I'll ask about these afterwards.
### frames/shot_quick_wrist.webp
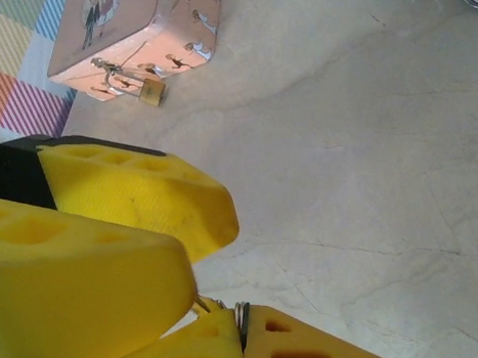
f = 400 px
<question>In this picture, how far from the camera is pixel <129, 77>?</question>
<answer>Pixel <129, 77> has a depth from the camera of 0.520 m.</answer>
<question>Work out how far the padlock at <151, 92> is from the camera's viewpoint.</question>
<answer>Relative to the camera, the padlock at <151, 92> sits at a depth of 0.497 m.</answer>
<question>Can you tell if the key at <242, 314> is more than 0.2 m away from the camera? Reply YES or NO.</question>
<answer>NO</answer>
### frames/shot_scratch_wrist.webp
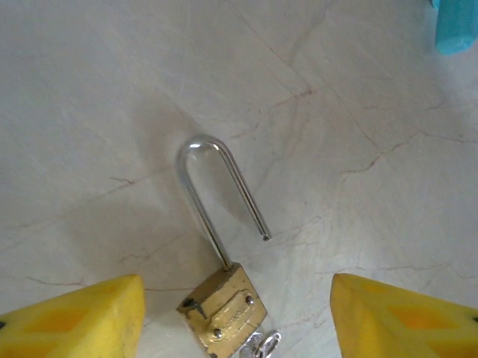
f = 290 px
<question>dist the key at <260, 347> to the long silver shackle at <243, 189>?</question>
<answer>The vector from the key at <260, 347> to the long silver shackle at <243, 189> has a length of 0.070 m.</answer>
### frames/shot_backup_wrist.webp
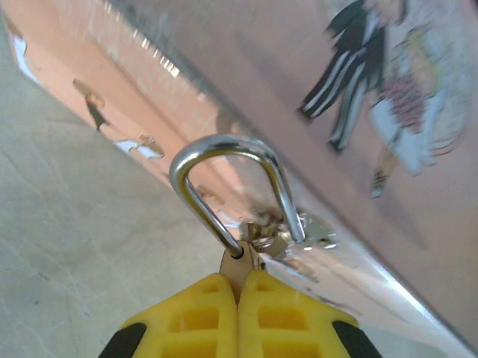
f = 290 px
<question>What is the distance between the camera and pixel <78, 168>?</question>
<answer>Pixel <78, 168> is at a depth of 0.129 m.</answer>
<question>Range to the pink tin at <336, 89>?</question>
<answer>From the viewpoint of this photo, the pink tin at <336, 89> is 0.097 m away.</answer>
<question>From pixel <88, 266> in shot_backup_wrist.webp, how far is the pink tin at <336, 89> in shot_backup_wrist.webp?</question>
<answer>The direct distance between pixel <88, 266> in shot_backup_wrist.webp and the pink tin at <336, 89> in shot_backup_wrist.webp works out to 0.122 m.</answer>
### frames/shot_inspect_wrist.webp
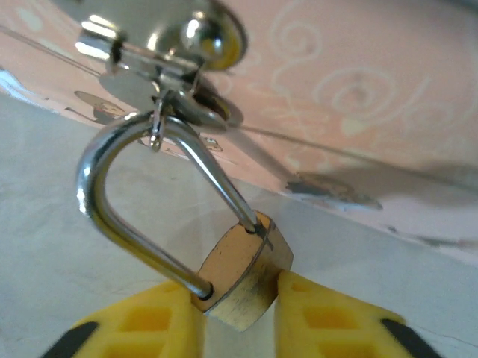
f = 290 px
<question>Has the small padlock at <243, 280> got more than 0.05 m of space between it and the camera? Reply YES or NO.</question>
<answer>YES</answer>
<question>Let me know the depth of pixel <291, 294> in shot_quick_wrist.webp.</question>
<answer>The camera sees pixel <291, 294> in shot_quick_wrist.webp at a depth of 0.321 m.</answer>
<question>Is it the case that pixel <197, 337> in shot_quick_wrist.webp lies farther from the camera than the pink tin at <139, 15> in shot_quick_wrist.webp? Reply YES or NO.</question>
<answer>NO</answer>
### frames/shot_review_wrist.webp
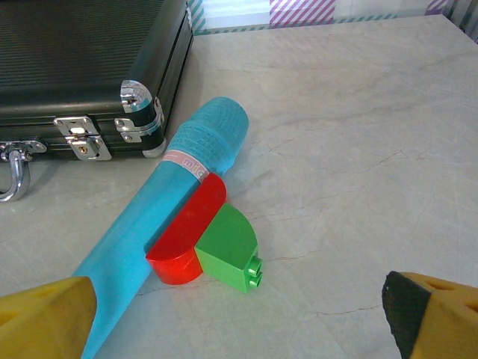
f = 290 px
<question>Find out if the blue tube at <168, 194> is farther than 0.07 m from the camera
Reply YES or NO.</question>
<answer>YES</answer>
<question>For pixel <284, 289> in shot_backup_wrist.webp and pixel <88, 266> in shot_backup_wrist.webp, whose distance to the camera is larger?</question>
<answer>Depth comparison of pixel <284, 289> in shot_backup_wrist.webp and pixel <88, 266> in shot_backup_wrist.webp: the farther is pixel <88, 266> in shot_backup_wrist.webp.</answer>
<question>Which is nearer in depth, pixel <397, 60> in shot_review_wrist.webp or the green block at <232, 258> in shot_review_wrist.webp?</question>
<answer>For pixel <397, 60> in shot_review_wrist.webp versus the green block at <232, 258> in shot_review_wrist.webp, closer to the camera is the green block at <232, 258> in shot_review_wrist.webp.</answer>
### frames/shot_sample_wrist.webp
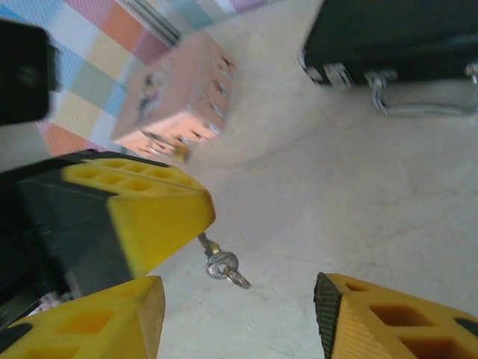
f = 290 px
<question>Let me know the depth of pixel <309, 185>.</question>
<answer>As far as I can tell, pixel <309, 185> is 0.367 m from the camera.</answer>
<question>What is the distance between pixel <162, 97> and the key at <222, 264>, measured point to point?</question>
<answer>Between pixel <162, 97> and the key at <222, 264>, the distance is 0.452 m.</answer>
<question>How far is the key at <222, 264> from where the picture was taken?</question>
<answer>Relative to the camera, the key at <222, 264> sits at a depth of 0.133 m.</answer>
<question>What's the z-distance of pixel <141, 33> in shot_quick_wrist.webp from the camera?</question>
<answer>The distance from the camera to pixel <141, 33> in shot_quick_wrist.webp is 0.421 m.</answer>
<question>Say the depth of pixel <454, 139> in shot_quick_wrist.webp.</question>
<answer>The distance between the lens and pixel <454, 139> in shot_quick_wrist.webp is 0.272 m.</answer>
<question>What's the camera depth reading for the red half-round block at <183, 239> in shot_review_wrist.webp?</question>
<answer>The estimated depth of the red half-round block at <183, 239> in shot_review_wrist.webp from the camera is 0.153 m.</answer>
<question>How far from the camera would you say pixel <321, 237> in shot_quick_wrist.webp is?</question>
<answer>Measured from the camera, pixel <321, 237> in shot_quick_wrist.webp is 0.317 m away.</answer>
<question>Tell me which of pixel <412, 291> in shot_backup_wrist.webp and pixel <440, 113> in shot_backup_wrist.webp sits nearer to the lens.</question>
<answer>Of pixel <412, 291> in shot_backup_wrist.webp and pixel <440, 113> in shot_backup_wrist.webp, the shallower in depth is pixel <412, 291> in shot_backup_wrist.webp.</answer>
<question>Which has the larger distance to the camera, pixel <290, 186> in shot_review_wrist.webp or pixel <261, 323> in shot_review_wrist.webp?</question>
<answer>In terms of distance to the camera, between pixel <290, 186> in shot_review_wrist.webp and pixel <261, 323> in shot_review_wrist.webp the larger belongs to pixel <290, 186> in shot_review_wrist.webp.</answer>
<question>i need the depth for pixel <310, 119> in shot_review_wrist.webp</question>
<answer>Pixel <310, 119> in shot_review_wrist.webp has a depth from the camera of 0.256 m.</answer>
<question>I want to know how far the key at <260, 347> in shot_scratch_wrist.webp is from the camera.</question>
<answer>Seen from the camera, the key at <260, 347> in shot_scratch_wrist.webp lies at a depth of 0.128 m.</answer>
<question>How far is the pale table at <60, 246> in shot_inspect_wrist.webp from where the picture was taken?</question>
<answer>The camera sees the pale table at <60, 246> in shot_inspect_wrist.webp at a depth of 0.096 m.</answer>
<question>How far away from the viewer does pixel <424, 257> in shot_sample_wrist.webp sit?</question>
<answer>From where the picture was taken, pixel <424, 257> in shot_sample_wrist.webp is about 0.263 m away.</answer>
